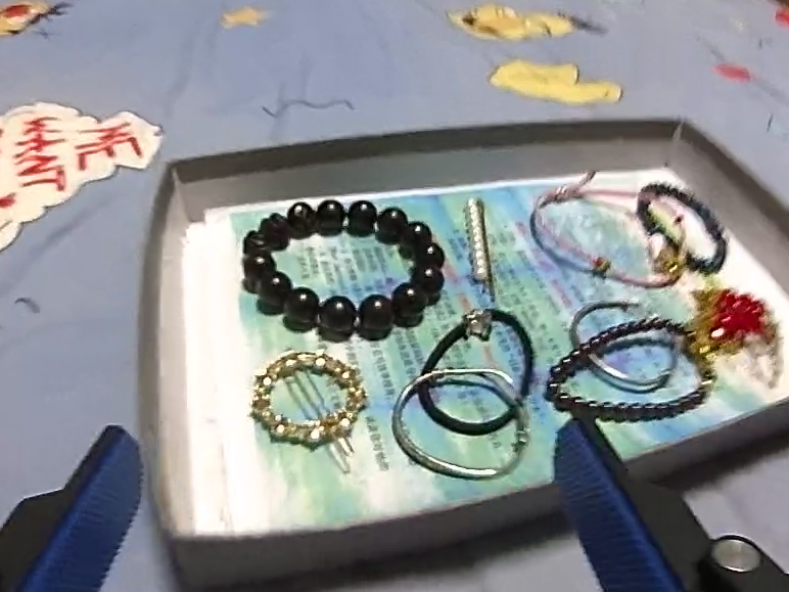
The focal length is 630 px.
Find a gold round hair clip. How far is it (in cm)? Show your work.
Position in the image: (336, 423)
Endpoints: (254, 387), (364, 409)
Size in the image = sqrt((364 - 254)^2 + (409 - 387)^2) = 112 px
Real size ≈ 4.0 cm
Distance = focal length * real size / size in the image = 630 * 4.0 / 112 = 22.5 cm
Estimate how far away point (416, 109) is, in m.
0.390
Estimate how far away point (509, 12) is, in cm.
56.3
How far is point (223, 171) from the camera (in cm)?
29.3
